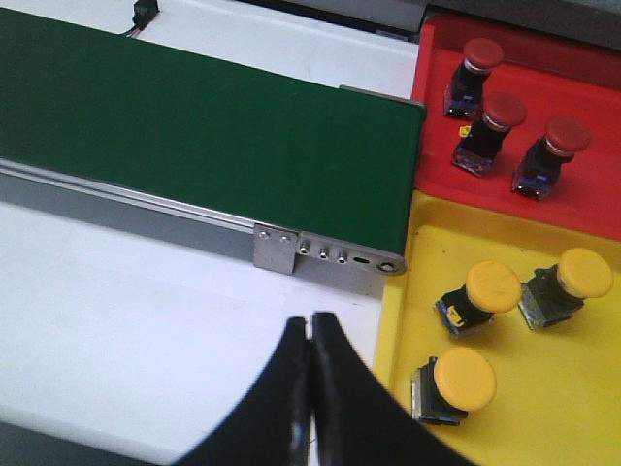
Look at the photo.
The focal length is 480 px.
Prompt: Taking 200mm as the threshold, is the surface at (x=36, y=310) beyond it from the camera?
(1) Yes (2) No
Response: 1

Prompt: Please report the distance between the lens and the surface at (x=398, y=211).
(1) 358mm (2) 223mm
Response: 1

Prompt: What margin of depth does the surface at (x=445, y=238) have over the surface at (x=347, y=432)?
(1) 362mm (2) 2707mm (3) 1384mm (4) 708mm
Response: 1

